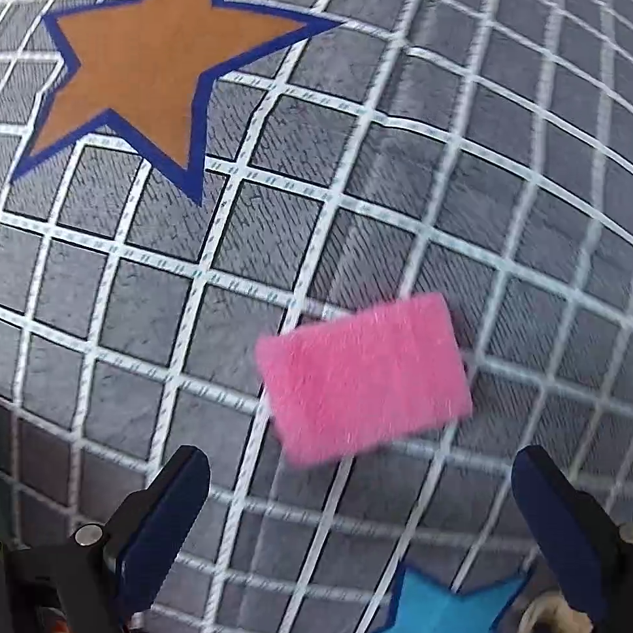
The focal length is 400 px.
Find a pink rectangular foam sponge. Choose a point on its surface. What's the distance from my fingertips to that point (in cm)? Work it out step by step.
Where the fingertips would meet: at (359, 445), depth ≈ 13.1 cm
Pink rectangular foam sponge: at (357, 383), depth ≈ 13.3 cm
Forward = object depth - fingertip depth = 13.3 - 13.1 = 0.2 cm
Right of the fingertips ≈ -0.1 cm
Down from the fingertips ≈ -2.1 cm
Distance = sqrt(forward^2 + right^2 + down^2) = sqrt(0.2^2 + (-0.1)^2 + (-2.1)^2) = 2.1 cm
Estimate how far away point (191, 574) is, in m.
0.152
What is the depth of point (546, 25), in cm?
14.7
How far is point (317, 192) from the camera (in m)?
0.143
